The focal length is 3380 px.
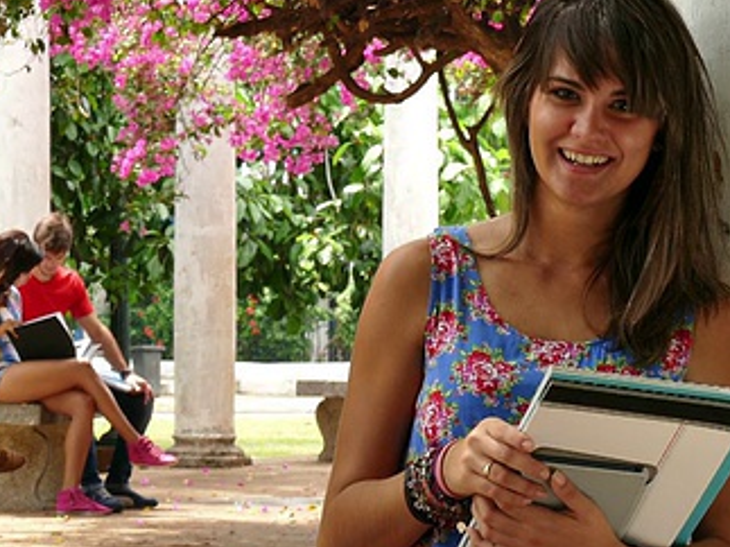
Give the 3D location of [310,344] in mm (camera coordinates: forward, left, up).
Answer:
(55420, 890, -1168)

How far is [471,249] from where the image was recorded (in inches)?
154

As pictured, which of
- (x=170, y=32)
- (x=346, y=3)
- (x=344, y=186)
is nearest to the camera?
(x=346, y=3)

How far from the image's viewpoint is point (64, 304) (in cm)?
1846

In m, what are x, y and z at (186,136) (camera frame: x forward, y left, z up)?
(19.85, 1.05, 0.80)

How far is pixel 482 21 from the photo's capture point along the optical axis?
44.6ft

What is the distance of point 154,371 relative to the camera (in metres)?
46.9

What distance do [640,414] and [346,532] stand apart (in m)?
0.57

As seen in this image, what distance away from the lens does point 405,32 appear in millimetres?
14201

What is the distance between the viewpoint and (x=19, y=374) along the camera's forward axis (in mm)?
17521

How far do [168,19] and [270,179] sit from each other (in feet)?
61.0

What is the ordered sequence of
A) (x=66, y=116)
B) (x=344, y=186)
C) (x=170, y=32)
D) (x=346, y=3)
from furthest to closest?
(x=344, y=186)
(x=66, y=116)
(x=170, y=32)
(x=346, y=3)

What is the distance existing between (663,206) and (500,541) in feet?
1.57

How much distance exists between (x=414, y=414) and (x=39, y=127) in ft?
57.6

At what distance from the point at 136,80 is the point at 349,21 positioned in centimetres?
511

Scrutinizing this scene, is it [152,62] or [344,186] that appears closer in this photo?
[152,62]

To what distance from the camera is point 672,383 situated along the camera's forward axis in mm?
3388

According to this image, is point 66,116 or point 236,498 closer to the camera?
point 236,498

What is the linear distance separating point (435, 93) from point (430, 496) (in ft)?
66.5

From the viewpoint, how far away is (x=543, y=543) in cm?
354

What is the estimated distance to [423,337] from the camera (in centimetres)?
388

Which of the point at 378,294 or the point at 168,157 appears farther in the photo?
the point at 168,157

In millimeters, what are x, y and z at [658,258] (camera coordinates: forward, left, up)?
(3767, -328, 16)
